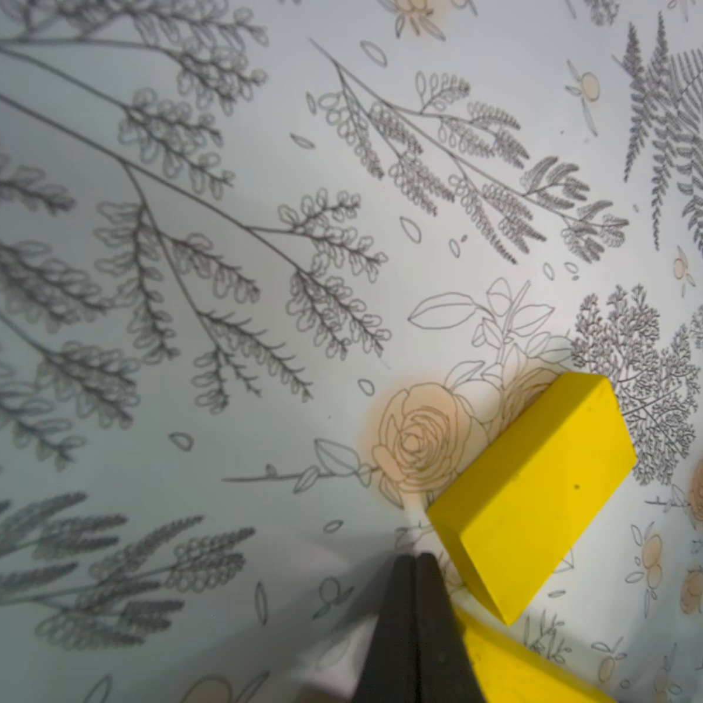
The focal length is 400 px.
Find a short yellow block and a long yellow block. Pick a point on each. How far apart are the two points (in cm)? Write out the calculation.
Short yellow block: at (499, 652), depth ≈ 9.6 cm
Long yellow block: at (515, 511), depth ≈ 9.5 cm
Offset across the image ≈ 3.3 cm
Depth offset = 9.6 − 9.5 = 0.1 cm
Straight-line distance = √(offset across the image² + depth offset²) = √(3.3² + 0.1²) = 3.3 cm
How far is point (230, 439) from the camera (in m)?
0.077
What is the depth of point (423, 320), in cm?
9.8
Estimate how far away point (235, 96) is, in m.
0.076
